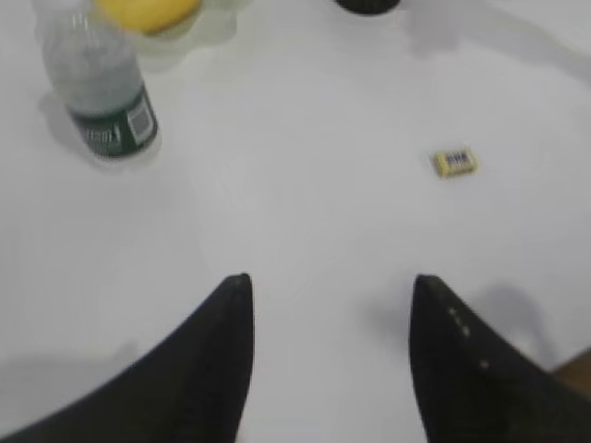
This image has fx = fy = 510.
Q1. Which would survive longer if the image were gradually cropped from the left: the bottle at x=90, y=60 or the yellow eraser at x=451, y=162?
(a) the bottle
(b) the yellow eraser
A1. b

Q2. An arrow in the image starts at the yellow eraser and ends at the bottle at x=90, y=60. Ignoring vertical movement, which way does it point, right or left?
(a) right
(b) left
A2. b

Q3. Reading the photo row by row from the bottom, which of the yellow eraser or the bottle at x=90, y=60 would you reach first?
(a) the yellow eraser
(b) the bottle
A3. a

